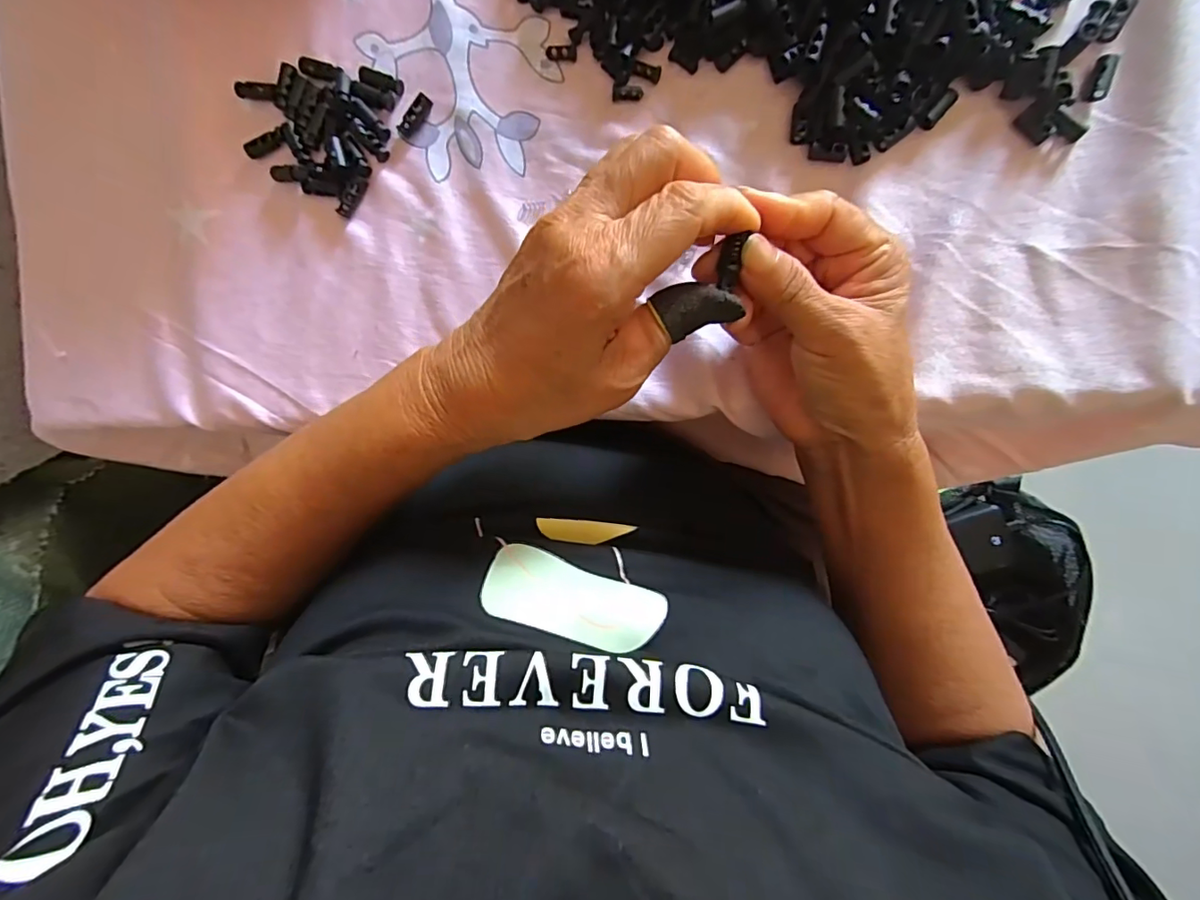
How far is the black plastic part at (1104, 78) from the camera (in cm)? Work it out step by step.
Edges: (1109, 53), (1093, 102)
Real span ≈ 2.6 cm
Span in the image = √((1109 − 1093)² + (102 − 53)²) = 52 px
Focal length ≈ 530 px
Depth = focal length × real span / span in the image = 530 × 2.6 / 52 = 26.5 cm
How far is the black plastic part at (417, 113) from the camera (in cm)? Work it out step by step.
Edges: (429, 97), (401, 138)
Real span ≈ 2.8 cm
Span in the image = √((429 − 401)² + (138 − 97)²) = 50 px
Depth = focal length × real span / span in the image = 530 × 2.8 / 50 = 29.7 cm
